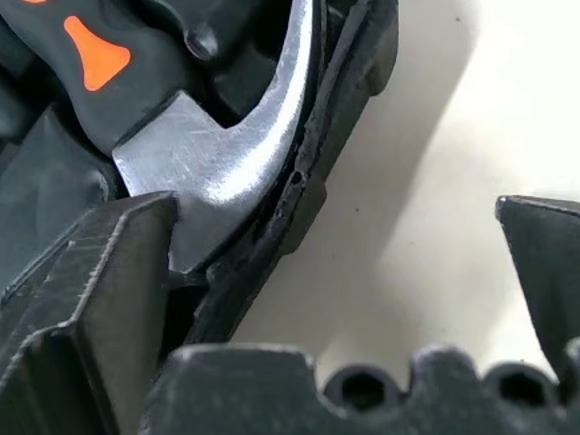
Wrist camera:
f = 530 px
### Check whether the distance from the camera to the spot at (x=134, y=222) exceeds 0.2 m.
nope

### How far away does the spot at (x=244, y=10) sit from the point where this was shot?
0.123 m

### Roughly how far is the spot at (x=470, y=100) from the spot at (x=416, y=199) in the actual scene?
0.028 m

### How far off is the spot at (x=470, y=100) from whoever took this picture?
0.125 m

